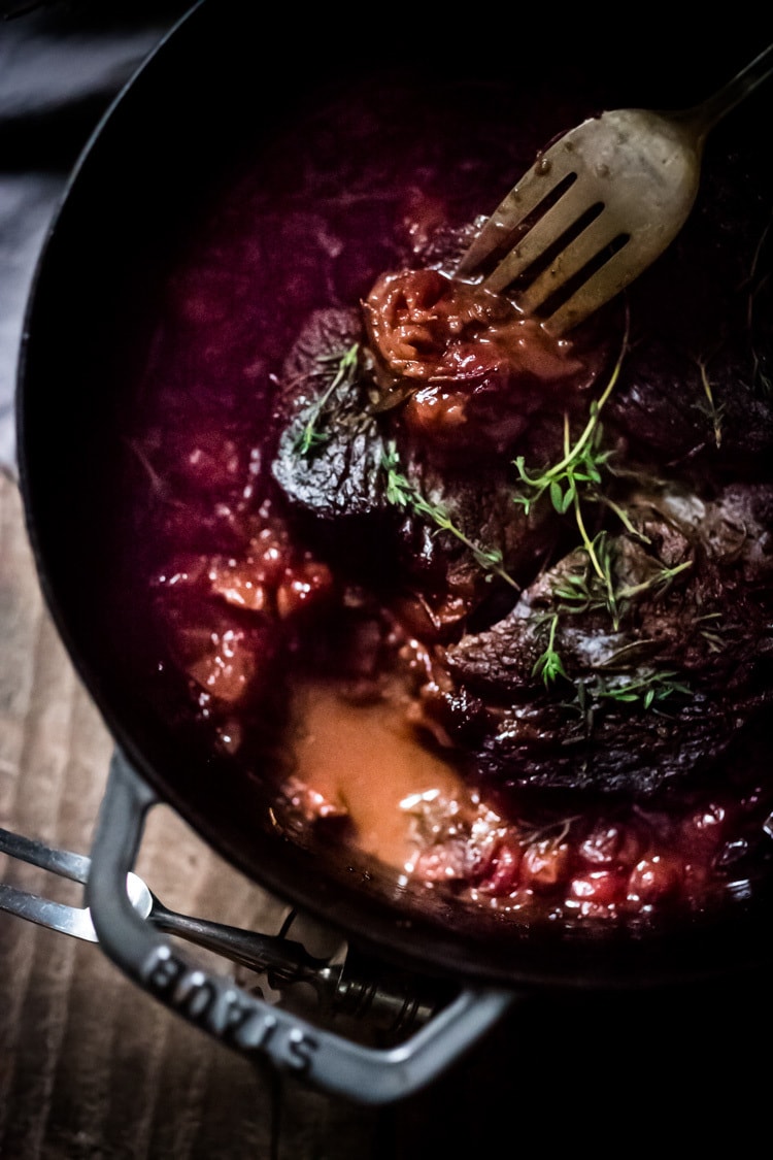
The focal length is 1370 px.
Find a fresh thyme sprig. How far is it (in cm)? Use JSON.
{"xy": [577, 470], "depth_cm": 37.9}
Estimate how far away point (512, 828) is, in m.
0.37
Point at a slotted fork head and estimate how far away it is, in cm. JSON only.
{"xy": [589, 213], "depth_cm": 35.6}
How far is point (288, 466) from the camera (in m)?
0.38
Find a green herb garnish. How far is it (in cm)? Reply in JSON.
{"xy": [436, 514], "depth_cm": 36.6}
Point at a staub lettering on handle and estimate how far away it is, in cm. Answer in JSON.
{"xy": [226, 1011], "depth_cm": 29.0}
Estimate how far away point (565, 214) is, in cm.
35.5
